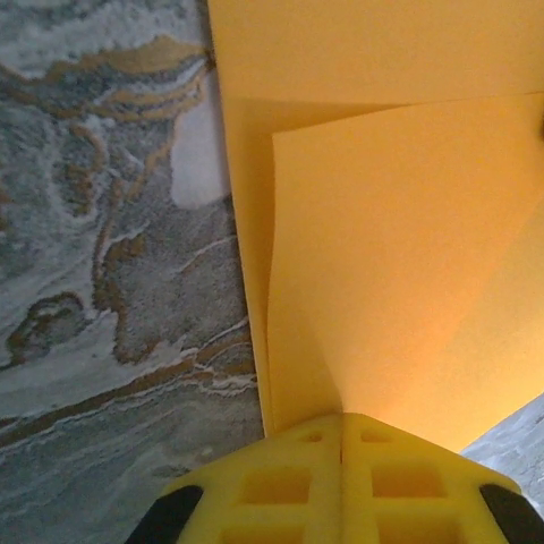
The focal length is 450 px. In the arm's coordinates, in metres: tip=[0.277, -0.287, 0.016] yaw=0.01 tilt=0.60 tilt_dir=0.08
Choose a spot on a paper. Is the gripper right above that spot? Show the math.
Paper: pixel (390, 215)
Spot straight below the gripper: (334, 435)
Offset right in the image ≈ 0.011 m
Offset up in the image ≈ 0.047 m
Image right, in the arm's axes = (cos(yaw), sin(yaw)) = (cos(0.01), sin(0.01)) = (1.000, 0.010)
Image up, in the arm's axes = (-sin(yaw), cos(yaw)) = (-0.010, 1.000)
Move = offset right × image right + offset up × image up = 0.011 × (1.000, 0.010) + 0.047 × (-0.010, 1.000) = (0.011, 0.047) m
New position = tip + move = (0.277, -0.287) + (0.011, 0.047) = (0.288, -0.240) m
Length of the move = √(0.011² + 0.047²) = 0.048 m
Lined up (within 0.02 m)? 0.048 ≥ 0.02, so no
